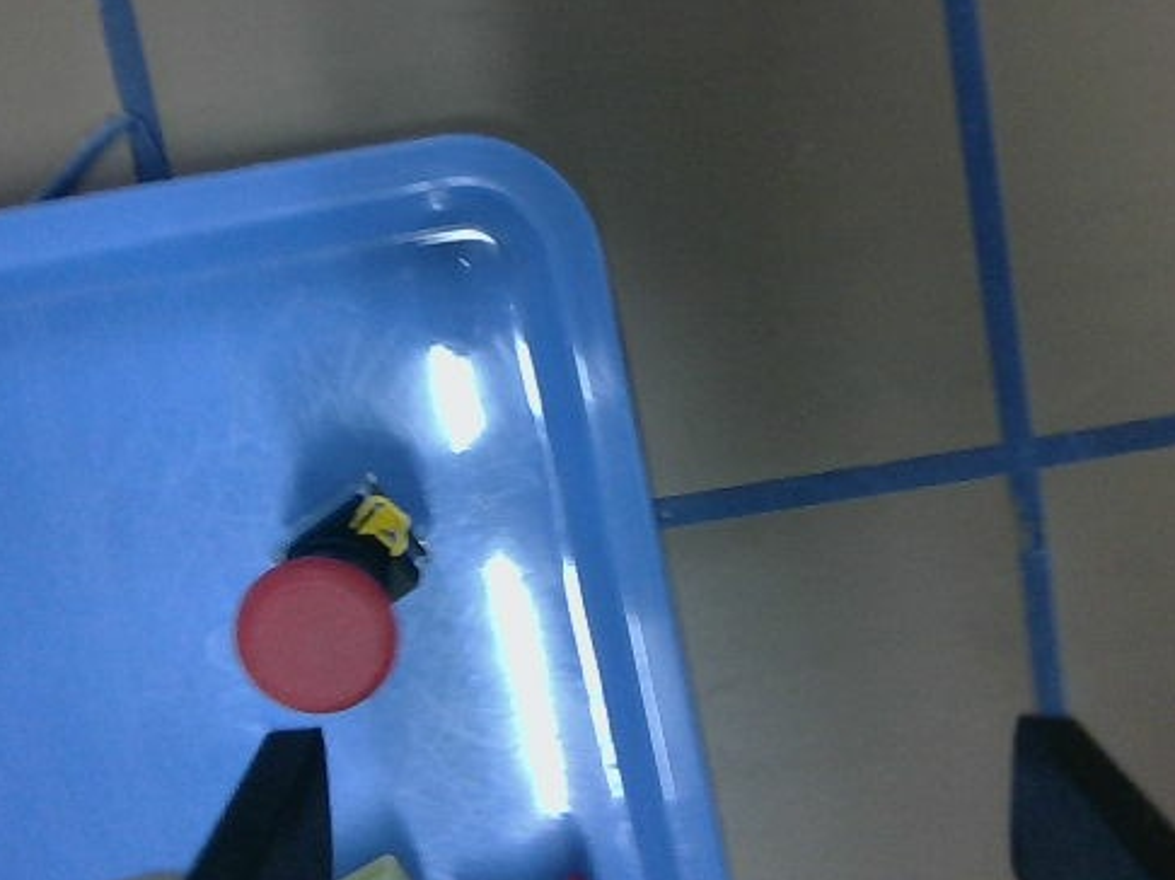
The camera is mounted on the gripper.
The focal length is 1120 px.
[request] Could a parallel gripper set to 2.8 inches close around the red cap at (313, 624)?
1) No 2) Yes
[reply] 2
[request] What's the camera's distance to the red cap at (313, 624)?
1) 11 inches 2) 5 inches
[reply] 1
